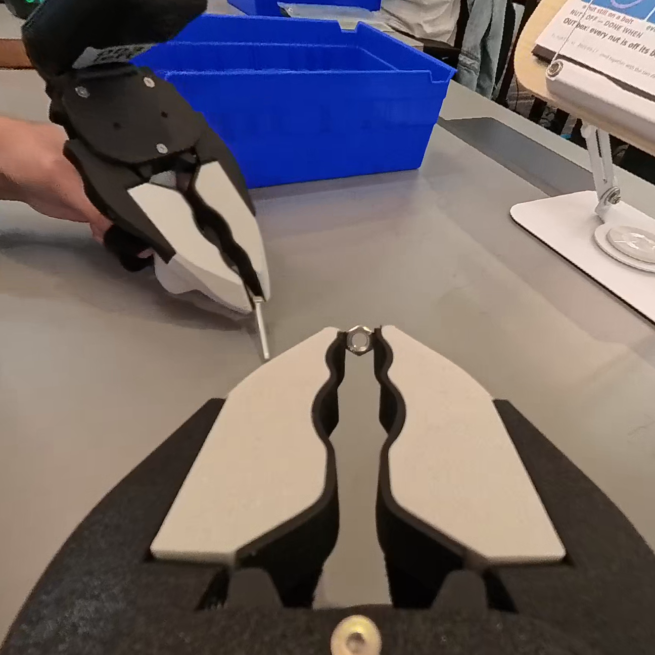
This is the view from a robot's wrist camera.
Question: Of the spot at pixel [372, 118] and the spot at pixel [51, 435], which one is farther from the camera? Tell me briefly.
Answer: Farther: the spot at pixel [372, 118]

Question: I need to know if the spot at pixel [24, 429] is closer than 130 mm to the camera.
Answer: No.

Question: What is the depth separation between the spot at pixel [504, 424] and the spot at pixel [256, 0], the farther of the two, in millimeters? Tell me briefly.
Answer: My estimate is 776 mm.

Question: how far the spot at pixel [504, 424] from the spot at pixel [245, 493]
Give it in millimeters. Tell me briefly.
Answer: About 55 mm, straight-line.

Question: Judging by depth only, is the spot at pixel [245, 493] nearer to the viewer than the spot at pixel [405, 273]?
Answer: Yes.

